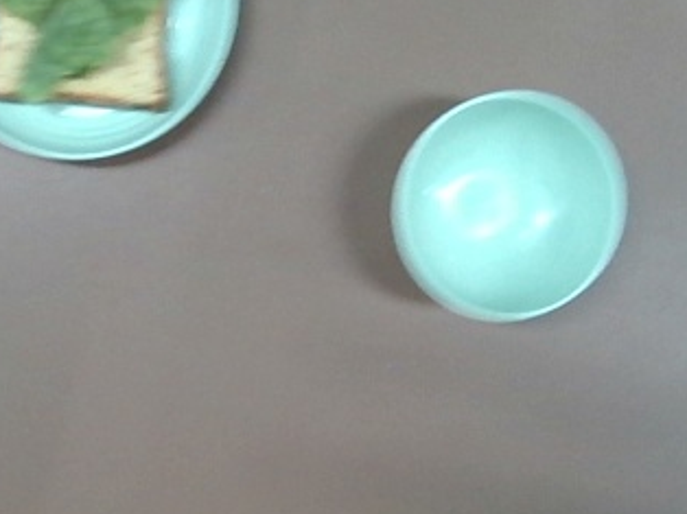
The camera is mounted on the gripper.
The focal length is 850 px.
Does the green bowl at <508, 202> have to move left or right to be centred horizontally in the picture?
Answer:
left
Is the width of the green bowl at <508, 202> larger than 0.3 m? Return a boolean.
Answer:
false
